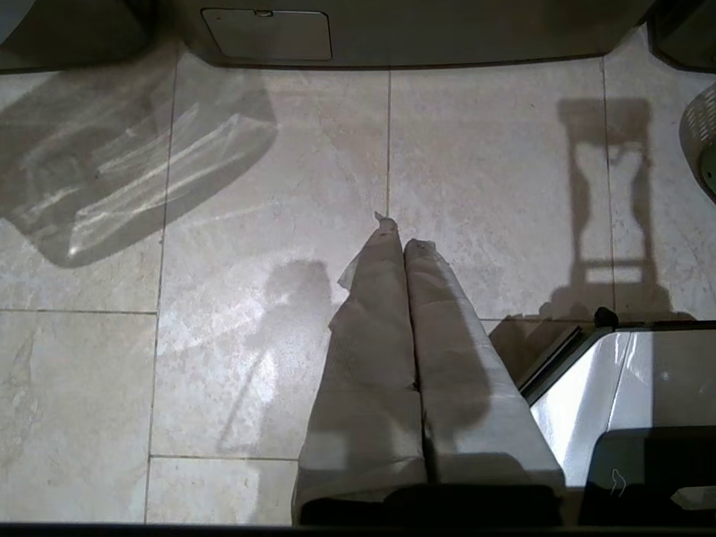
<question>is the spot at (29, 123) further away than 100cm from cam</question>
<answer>No</answer>
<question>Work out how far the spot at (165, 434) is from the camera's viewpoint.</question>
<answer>Roughly 68.7cm</answer>
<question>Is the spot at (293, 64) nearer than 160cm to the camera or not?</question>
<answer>Yes</answer>
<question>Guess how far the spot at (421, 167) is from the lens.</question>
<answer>Roughly 73.8cm</answer>
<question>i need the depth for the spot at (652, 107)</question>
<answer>Roughly 74.7cm</answer>
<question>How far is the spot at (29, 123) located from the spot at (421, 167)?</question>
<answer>Roughly 61.3cm</answer>
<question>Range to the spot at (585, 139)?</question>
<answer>Roughly 74.1cm</answer>
